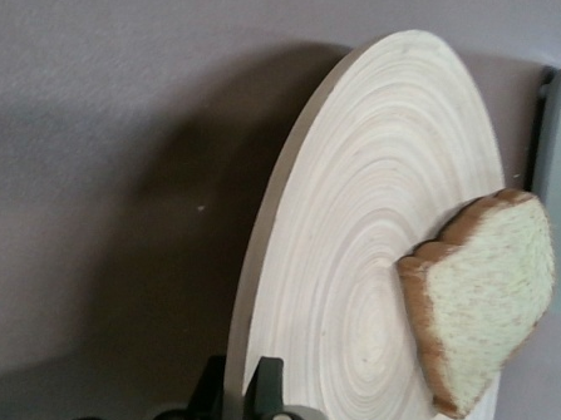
Find the depth of the spot at pixel x=5, y=132. A rough figure will do. about 0.14 m
what is distance of the spot at pixel x=330, y=283 to the camera
A rough figure will do. about 0.22 m
Compute the depth of the spot at pixel x=191, y=3 in camera coordinates. A rough figure will do. about 0.18 m
how far the spot at pixel x=236, y=399 from the spot at pixel x=330, y=283
A rough figure will do. about 0.09 m
Find the distance between the spot at pixel x=547, y=137 and the camera. A rough figure will do. about 0.45 m
Give the depth of the spot at pixel x=236, y=399 relative to the camera. A rough figure will do. about 0.14 m
farther from camera: the spot at pixel x=50, y=157 than the spot at pixel x=526, y=238? Return a boolean. false
